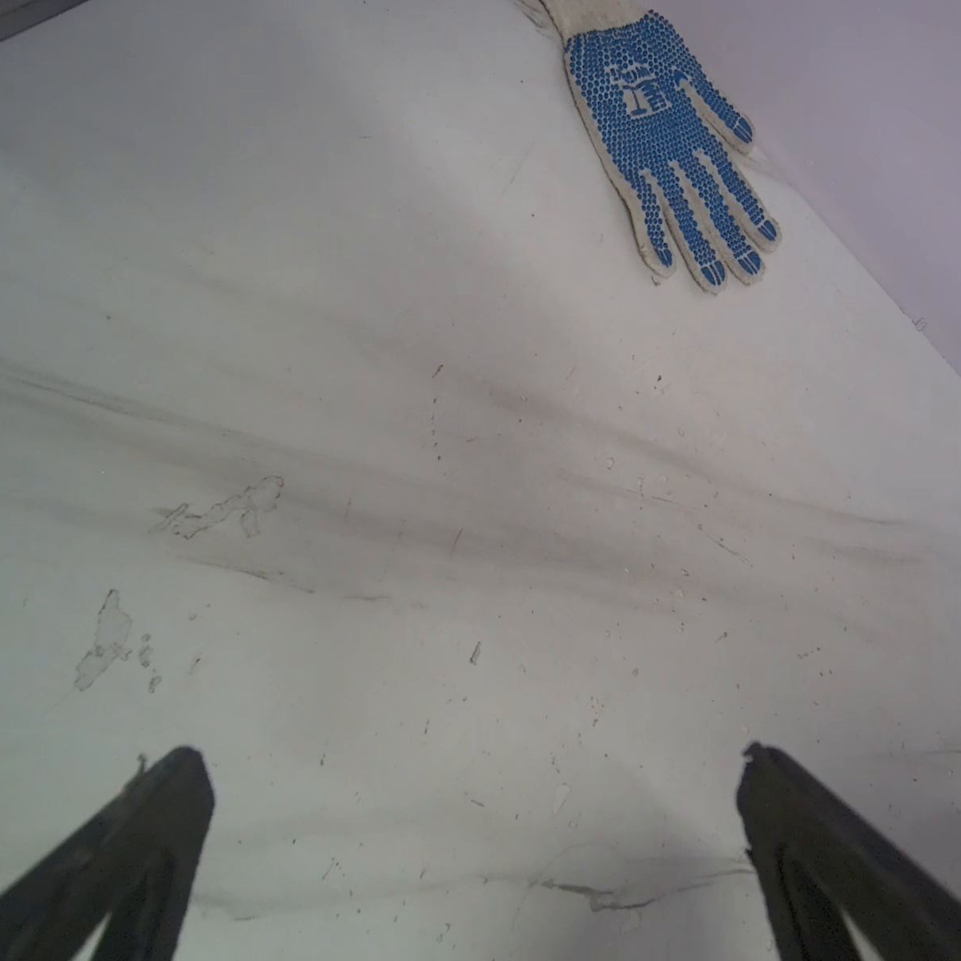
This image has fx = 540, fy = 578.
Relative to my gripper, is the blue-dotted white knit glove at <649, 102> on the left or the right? Going by the photo, right.
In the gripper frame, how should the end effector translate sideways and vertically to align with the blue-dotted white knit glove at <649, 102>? Shift 10.7 cm right and 13.1 cm up.
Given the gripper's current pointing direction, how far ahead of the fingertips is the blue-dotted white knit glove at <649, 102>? That'd be 34.9 cm.
